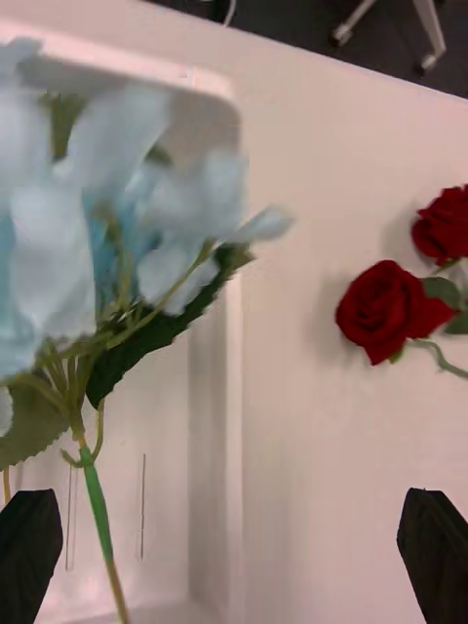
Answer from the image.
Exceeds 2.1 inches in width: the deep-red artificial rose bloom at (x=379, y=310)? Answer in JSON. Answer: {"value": true}
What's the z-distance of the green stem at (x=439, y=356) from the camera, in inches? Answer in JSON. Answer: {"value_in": 16.0}
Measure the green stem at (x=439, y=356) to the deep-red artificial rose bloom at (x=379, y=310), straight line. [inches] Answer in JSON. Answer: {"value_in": 5.4}
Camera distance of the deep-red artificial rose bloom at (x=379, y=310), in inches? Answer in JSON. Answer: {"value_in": 12.6}
